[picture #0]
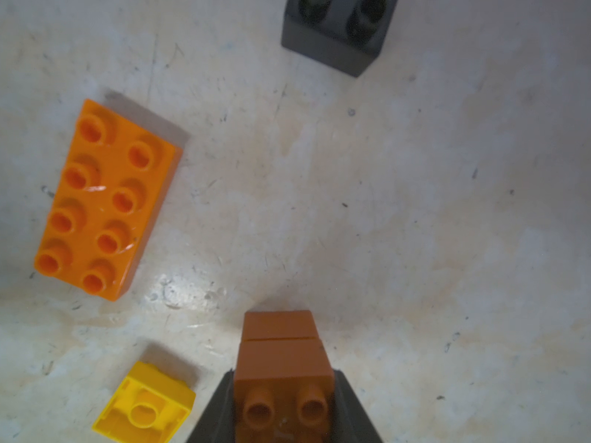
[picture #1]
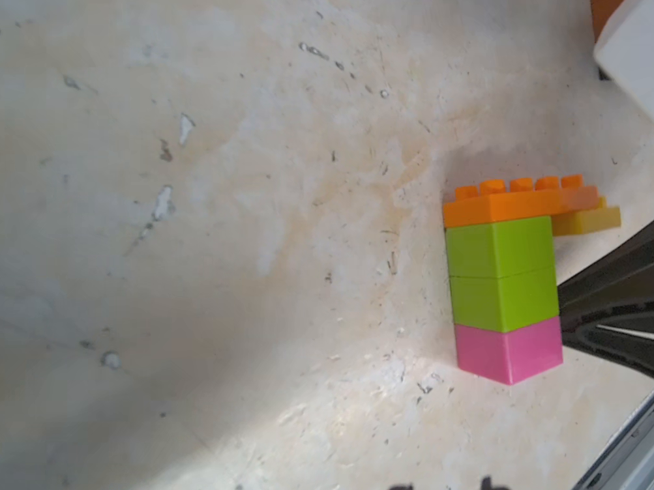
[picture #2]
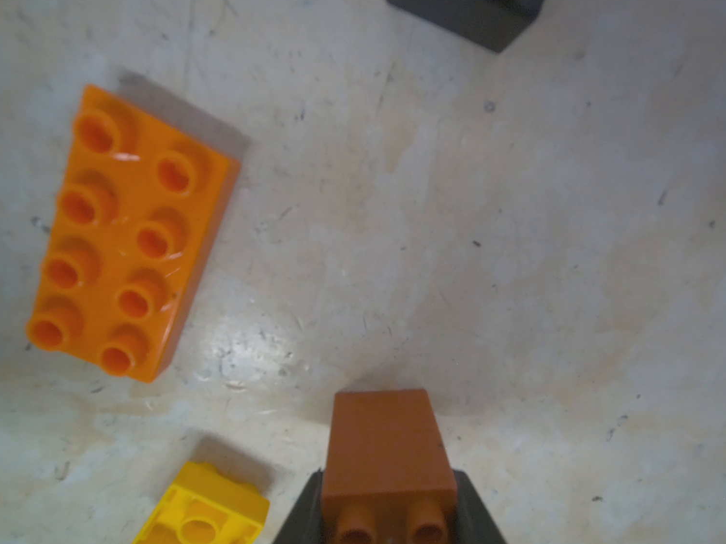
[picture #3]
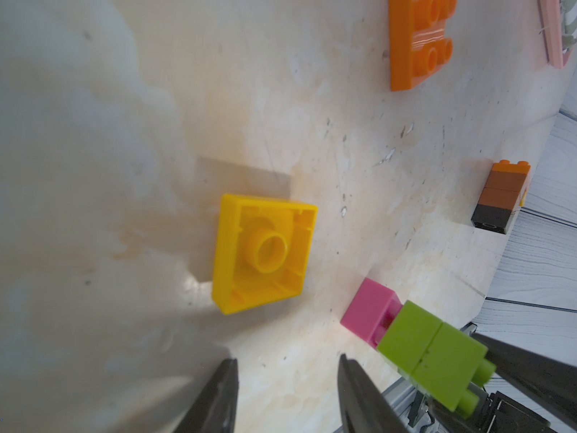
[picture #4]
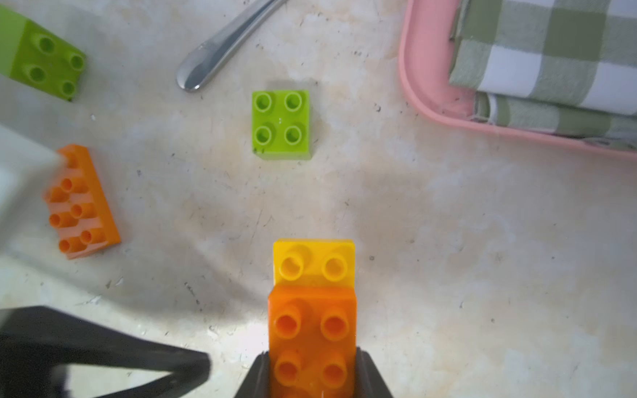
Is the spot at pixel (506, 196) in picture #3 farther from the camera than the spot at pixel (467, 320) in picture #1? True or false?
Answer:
True
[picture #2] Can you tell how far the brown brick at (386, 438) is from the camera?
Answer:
8.5 cm
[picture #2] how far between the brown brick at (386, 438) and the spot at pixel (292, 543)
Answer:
3.0 cm
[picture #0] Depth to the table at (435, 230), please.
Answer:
11.3 cm
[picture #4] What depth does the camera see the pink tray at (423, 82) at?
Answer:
14.8 cm
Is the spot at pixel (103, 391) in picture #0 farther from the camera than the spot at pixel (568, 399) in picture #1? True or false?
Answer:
False
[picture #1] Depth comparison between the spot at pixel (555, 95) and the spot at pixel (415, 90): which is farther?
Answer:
The spot at pixel (555, 95)
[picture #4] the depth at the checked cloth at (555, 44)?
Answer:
12.9 cm
